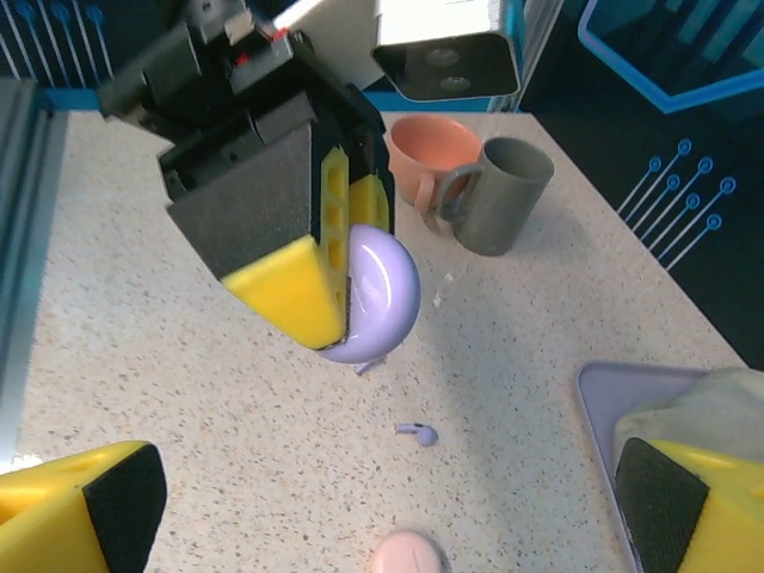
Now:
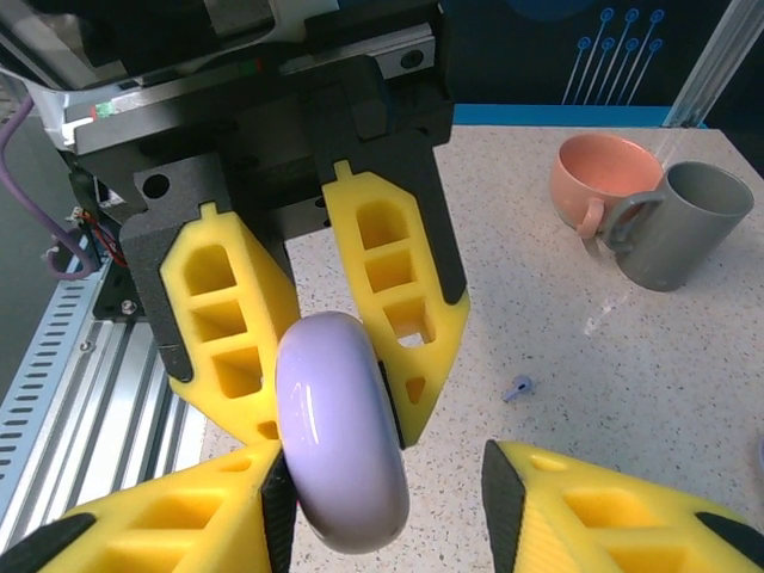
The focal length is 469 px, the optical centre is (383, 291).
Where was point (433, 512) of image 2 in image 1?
[294, 495]
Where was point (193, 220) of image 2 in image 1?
moved
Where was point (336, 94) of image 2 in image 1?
moved
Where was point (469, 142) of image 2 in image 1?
hidden
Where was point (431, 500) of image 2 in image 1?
[291, 484]
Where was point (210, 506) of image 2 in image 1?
on the gripper
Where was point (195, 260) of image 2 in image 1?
moved
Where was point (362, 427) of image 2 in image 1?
moved
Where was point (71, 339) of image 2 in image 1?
out of view
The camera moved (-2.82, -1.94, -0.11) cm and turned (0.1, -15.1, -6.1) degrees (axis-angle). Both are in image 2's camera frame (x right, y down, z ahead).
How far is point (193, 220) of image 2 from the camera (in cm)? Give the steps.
Same point in image 1: it moved, so can't triangulate
Depth ≈ 11.0 cm
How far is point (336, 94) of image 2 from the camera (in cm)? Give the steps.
Same point in image 1: it moved, so can't triangulate
Depth ≈ 11.6 cm
